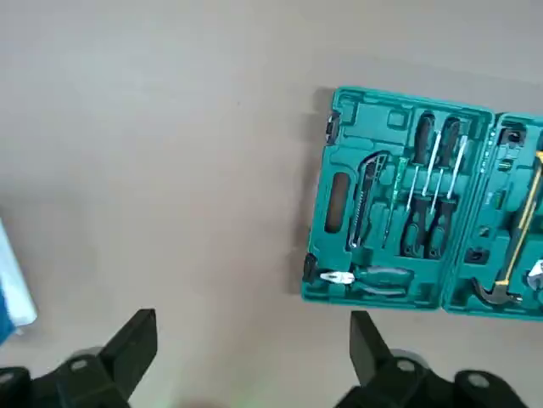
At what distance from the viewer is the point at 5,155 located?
0.50 meters

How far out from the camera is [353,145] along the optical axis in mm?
510

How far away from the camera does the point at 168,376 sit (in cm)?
62.1

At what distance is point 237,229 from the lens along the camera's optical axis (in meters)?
0.56

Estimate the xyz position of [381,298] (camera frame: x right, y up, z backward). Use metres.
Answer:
(0.192, -0.160, -0.583)

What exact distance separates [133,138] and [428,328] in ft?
2.06

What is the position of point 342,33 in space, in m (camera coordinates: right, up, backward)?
(0.104, 0.261, -0.489)

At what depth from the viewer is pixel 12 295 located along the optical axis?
545 millimetres

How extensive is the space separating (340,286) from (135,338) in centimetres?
48.8

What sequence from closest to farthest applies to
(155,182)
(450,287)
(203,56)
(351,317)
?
(351,317) → (203,56) → (155,182) → (450,287)

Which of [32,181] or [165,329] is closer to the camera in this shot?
[32,181]

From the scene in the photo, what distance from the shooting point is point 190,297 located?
582mm

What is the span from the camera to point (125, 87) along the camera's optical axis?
1.605 feet

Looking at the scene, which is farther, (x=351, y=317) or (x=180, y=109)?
(x=180, y=109)

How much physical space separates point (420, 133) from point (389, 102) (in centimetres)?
7.0

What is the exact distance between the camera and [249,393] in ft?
2.11

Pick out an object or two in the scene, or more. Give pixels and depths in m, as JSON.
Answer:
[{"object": "toolbox", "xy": [407, 200], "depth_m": 0.539}]

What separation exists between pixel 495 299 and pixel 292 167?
1.447 ft
